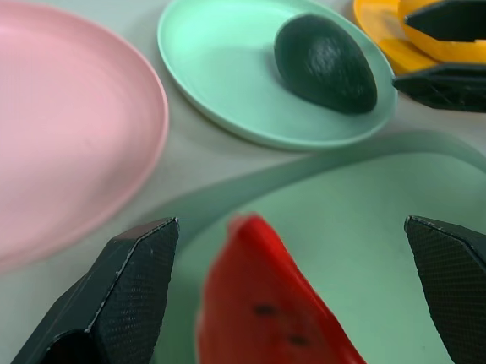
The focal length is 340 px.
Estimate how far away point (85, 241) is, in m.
0.170
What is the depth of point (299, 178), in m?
0.227
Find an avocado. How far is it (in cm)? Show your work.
Position in the image: (324, 67)
Edges: (274, 44), (373, 79)
Span in the image = sqrt((373 - 274)^2 + (79 - 44)^2) = 105 px
True span ≈ 8.0 cm
Distance from the camera = focal length * true span / span in the image = 340 * 8.0 / 105 = 25.9 cm
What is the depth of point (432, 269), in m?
0.088
